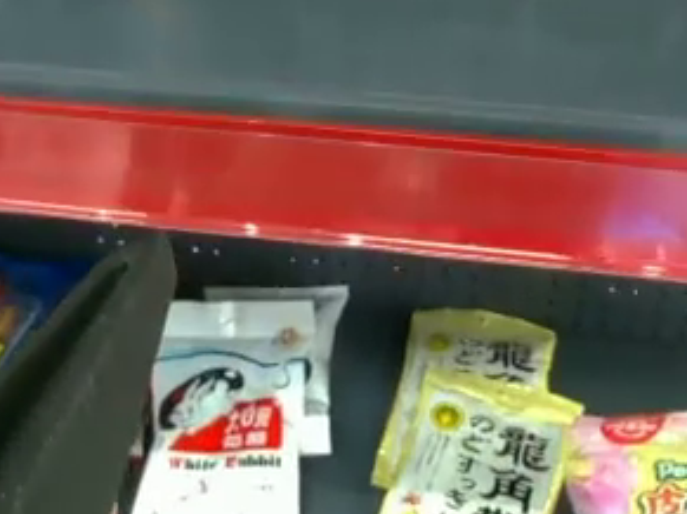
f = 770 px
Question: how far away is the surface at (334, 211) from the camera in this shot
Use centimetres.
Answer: ~25.6 centimetres.

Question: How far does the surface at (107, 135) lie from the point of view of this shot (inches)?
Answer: ~10.5 inches.

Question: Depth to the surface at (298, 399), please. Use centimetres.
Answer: ~64.6 centimetres.

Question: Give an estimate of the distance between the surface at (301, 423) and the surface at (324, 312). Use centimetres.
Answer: ~11.6 centimetres.

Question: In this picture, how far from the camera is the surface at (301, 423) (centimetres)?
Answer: ~63.7 centimetres.

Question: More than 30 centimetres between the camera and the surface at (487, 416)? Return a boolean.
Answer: True

